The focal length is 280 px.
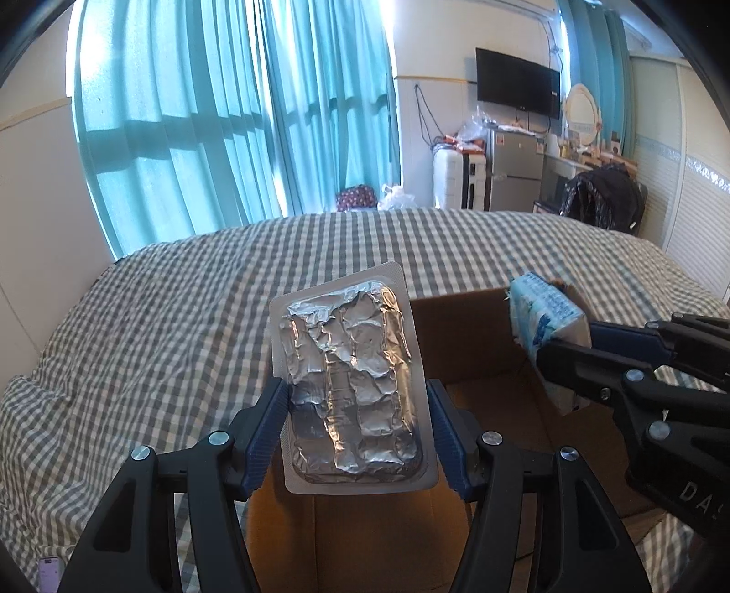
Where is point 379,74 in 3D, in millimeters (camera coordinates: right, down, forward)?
(185, -1722, 1485)

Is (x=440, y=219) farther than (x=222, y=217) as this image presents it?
No

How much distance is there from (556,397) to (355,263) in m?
0.305

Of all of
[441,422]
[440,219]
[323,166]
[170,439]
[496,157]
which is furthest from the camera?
[323,166]

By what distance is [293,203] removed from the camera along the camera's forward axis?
2090 mm

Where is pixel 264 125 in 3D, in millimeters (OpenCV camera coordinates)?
(-638, -1333, 1609)

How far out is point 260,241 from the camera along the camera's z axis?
45.2 centimetres

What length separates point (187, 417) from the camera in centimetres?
22.2

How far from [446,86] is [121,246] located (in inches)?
82.03

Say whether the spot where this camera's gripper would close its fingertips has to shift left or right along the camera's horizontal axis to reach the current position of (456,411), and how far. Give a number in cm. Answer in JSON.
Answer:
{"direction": "right", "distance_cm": 3.6}

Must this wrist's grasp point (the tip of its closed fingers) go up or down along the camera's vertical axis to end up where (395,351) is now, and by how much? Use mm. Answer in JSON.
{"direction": "up", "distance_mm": 20}

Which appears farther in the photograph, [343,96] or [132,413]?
[343,96]

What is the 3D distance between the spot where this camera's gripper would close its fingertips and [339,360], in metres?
0.024

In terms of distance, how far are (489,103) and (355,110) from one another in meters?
0.996

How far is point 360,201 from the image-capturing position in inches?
77.01

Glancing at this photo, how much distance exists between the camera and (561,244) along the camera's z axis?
35.1 centimetres

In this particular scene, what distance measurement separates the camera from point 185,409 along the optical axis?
0.751 feet

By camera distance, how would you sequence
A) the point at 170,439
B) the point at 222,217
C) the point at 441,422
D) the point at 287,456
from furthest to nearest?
the point at 222,217 → the point at 170,439 → the point at 287,456 → the point at 441,422

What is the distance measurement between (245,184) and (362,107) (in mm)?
1080

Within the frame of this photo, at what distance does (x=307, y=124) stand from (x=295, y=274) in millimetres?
1916

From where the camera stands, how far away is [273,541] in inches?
3.78

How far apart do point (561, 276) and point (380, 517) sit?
0.362 metres

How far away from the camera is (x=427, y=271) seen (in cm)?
35.3

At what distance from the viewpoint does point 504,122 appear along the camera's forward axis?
4.876ft

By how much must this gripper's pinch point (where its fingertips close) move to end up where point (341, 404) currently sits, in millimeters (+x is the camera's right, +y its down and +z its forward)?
(-5, 2, -22)

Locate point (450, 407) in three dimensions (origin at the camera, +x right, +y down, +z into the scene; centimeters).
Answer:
(3.5, 3.4, 9.3)
